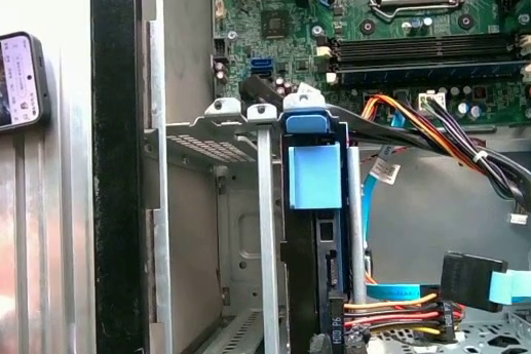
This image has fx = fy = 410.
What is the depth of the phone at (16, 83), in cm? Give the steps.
True span ≈ 7.9 cm
Endpoints: (16, 33), (16, 128)
Apparent span = 128 - 33 = 95 px
Distance from the camera = focal length · true span / apparent span = 410 · 7.9 / 95 = 34.1 cm
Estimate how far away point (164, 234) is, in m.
0.161
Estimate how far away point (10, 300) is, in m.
0.334
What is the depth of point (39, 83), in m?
0.328
